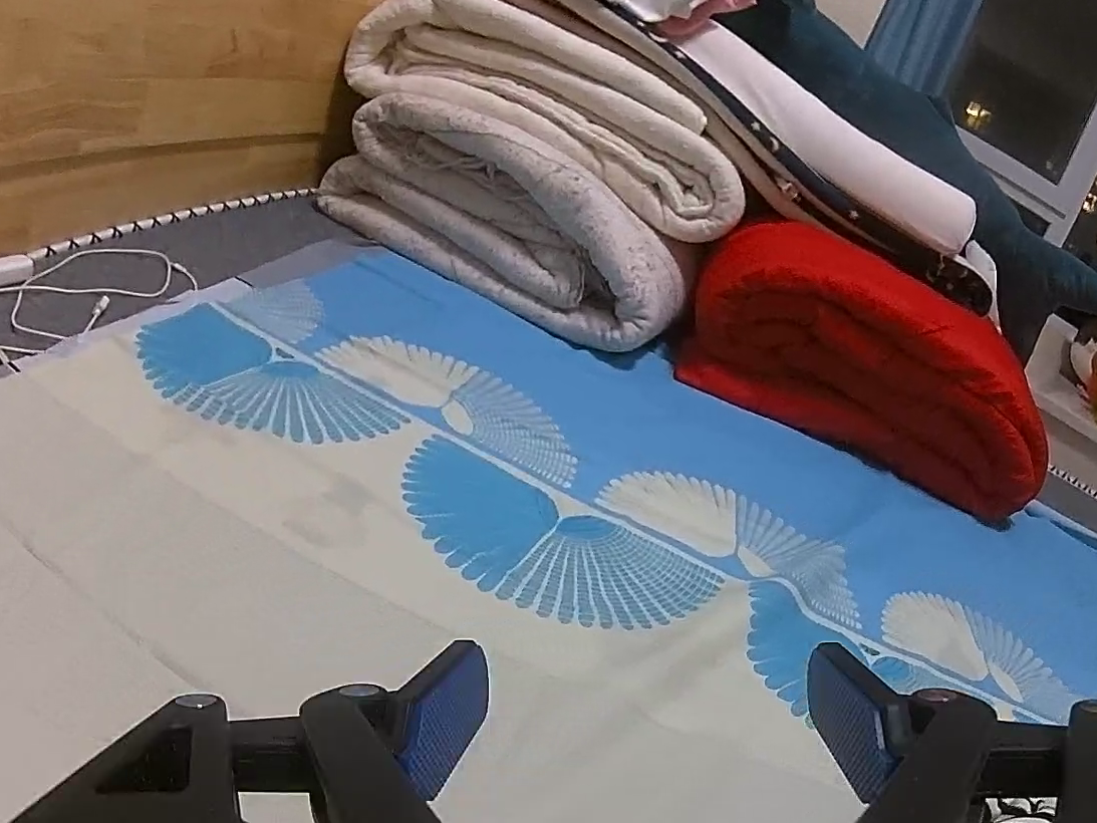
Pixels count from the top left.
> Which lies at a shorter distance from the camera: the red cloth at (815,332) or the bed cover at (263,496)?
The bed cover.
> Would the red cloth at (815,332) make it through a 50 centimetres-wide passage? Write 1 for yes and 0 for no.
1
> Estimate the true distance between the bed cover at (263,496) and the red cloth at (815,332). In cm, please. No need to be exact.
About 68 centimetres, straight-line.
